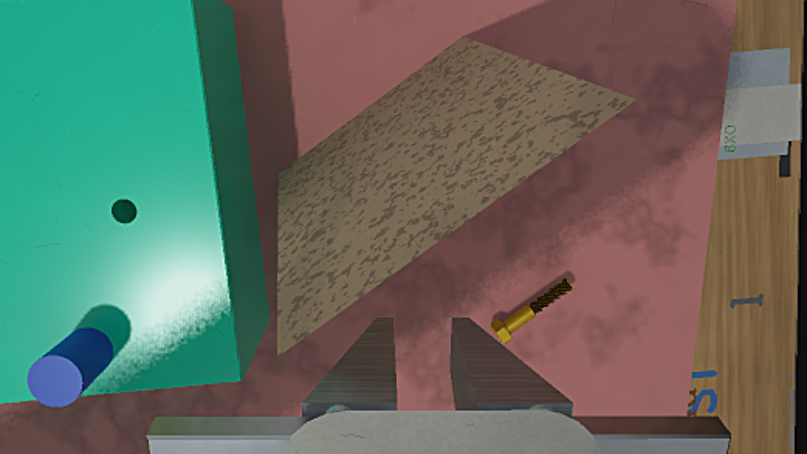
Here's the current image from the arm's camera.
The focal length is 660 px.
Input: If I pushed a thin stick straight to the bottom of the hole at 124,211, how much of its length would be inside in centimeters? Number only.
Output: 0.9
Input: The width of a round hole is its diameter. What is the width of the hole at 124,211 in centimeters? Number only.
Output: 0.8
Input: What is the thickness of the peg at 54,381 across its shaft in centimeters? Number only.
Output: 1.5
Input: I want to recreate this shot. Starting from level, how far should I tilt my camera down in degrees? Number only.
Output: 78
